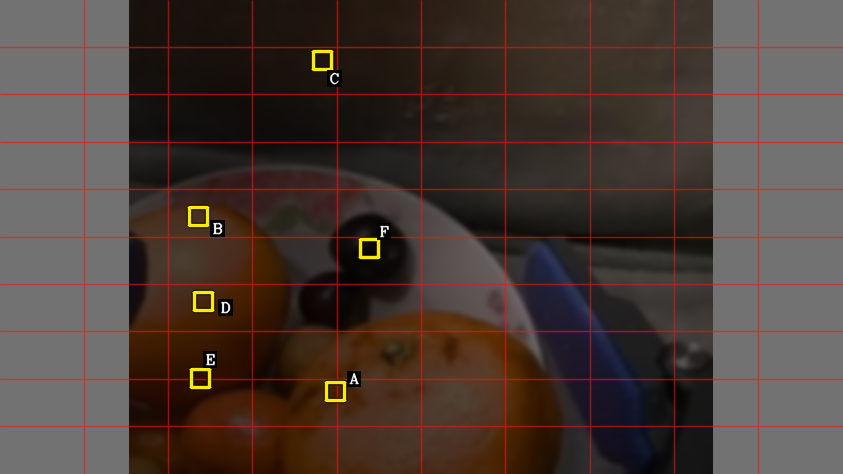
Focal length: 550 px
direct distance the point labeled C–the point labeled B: 7 cm
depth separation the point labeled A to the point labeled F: 6 cm
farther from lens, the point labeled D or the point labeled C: The point labeled C
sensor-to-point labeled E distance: 15 cm
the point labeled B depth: 16 cm
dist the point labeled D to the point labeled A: 5 cm
